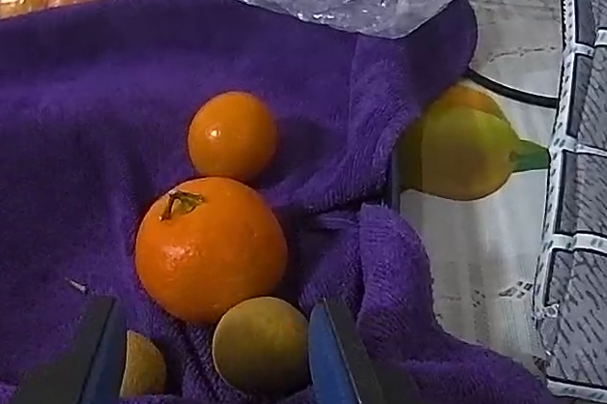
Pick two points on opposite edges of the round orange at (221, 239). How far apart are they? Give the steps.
True span ≈ 4.2 cm
Opposite edges: (142, 283), (273, 212)
Apparent span = √((273 − 142)² + (283 − 212)²) = 149 px
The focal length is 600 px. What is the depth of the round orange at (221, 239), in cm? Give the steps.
Depth = focal length × true span / apparent span = 600 × 4.2 / 149 = 16.9 cm
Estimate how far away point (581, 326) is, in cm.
12.2
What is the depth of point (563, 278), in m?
0.14
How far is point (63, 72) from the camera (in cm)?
30.5
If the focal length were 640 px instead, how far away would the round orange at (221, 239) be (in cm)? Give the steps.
Depth = focal length × true span / apparent span = 640 × 4.2 / 149 = 18.0 cm
